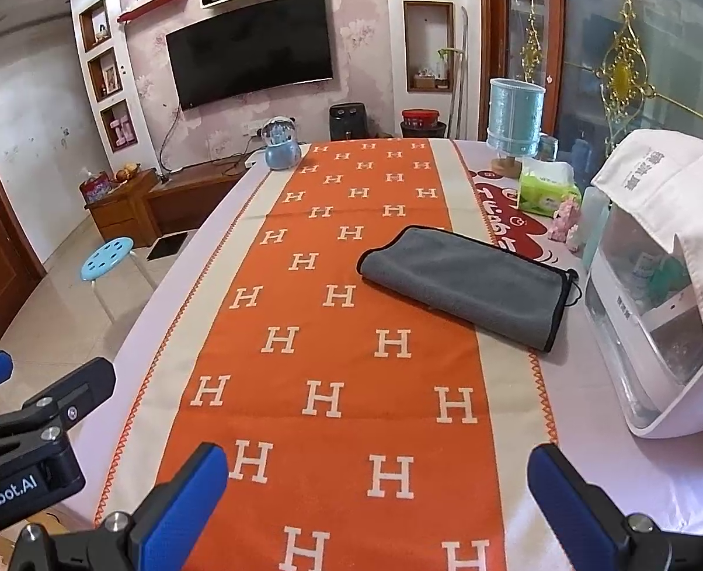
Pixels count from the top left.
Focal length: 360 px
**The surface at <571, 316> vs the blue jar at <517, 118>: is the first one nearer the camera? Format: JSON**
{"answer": true}

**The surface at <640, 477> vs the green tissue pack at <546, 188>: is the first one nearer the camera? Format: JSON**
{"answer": true}

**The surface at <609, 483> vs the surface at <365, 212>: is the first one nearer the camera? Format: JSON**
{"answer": true}

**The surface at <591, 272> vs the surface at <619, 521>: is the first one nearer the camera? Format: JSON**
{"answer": false}

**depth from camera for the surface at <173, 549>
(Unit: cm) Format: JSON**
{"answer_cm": 6.7}

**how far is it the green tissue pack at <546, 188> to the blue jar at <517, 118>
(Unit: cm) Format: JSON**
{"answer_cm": 20.9}

